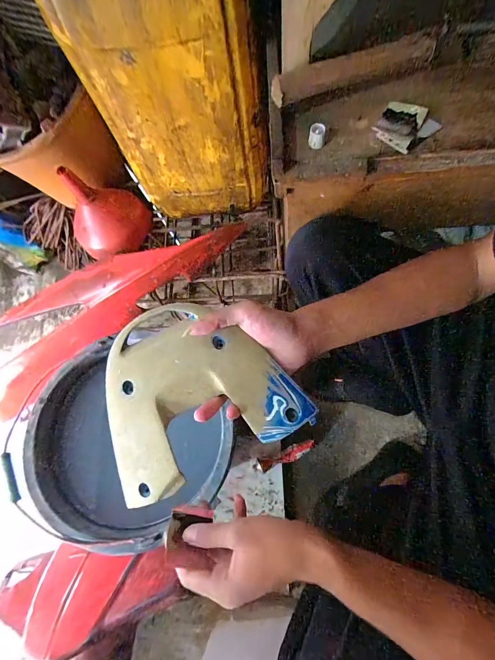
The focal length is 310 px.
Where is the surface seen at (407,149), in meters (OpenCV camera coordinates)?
(0.174, -0.190, 0.338)

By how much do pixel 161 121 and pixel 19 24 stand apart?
258mm

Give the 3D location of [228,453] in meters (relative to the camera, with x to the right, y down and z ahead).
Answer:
(-0.026, 0.188, 0.446)

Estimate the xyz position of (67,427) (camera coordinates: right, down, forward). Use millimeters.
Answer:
(-288, 164, 507)

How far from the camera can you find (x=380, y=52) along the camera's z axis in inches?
13.68

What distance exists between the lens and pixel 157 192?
0.571 metres

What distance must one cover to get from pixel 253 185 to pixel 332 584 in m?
0.586

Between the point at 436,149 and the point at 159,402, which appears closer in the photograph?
the point at 159,402

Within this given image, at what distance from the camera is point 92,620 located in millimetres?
450

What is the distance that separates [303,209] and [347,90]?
133 mm

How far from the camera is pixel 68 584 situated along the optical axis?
0.509 m

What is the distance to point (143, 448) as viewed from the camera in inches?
11.74

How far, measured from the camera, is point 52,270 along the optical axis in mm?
897

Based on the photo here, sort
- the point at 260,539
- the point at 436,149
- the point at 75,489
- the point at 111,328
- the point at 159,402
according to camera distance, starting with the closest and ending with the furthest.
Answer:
the point at 260,539, the point at 159,402, the point at 436,149, the point at 75,489, the point at 111,328

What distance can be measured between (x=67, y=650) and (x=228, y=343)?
0.518 m

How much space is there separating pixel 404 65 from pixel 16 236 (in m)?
0.832

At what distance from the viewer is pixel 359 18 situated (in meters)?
0.340

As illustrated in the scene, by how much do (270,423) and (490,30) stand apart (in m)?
0.489

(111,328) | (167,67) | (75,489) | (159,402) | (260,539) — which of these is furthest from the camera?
(111,328)

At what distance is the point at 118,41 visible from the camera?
0.370 m

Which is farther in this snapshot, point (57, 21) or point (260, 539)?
point (57, 21)

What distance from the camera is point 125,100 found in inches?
16.74
